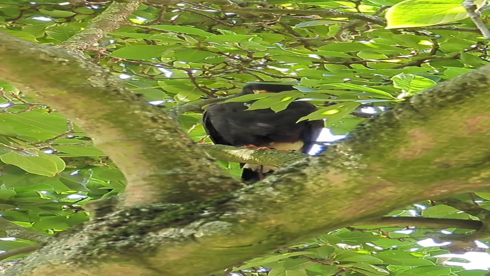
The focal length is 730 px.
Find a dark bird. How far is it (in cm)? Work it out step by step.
Location: (261, 126)
Opposite edges: (203, 125), (321, 128)
Apparent span = √((321 − 203)² + (128 − 125)²) = 118 px
Real span ≈ 19.0 cm
Distance = focal length × real span / apparent span = 730 × 19.0 / 118 = 117.5 cm
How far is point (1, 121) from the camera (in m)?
0.771
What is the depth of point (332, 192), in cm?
58.9
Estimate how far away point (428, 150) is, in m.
0.573
